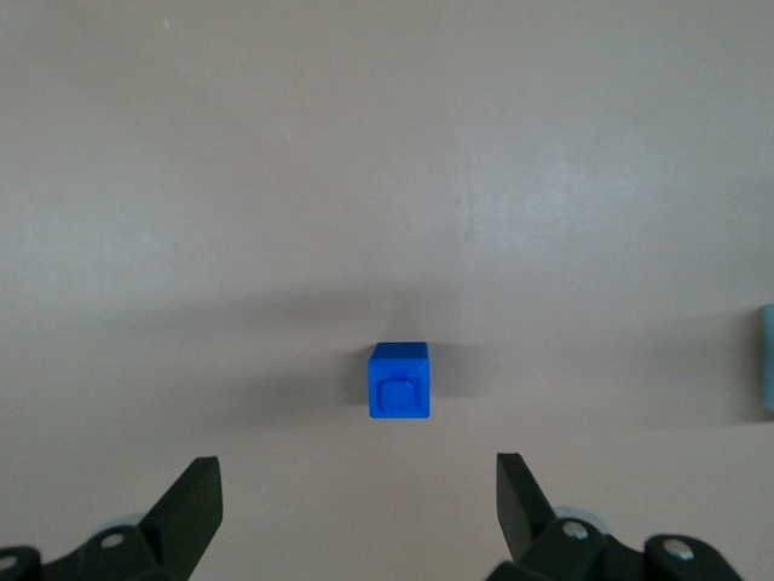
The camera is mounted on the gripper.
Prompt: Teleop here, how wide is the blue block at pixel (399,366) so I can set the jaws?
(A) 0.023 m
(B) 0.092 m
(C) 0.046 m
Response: C

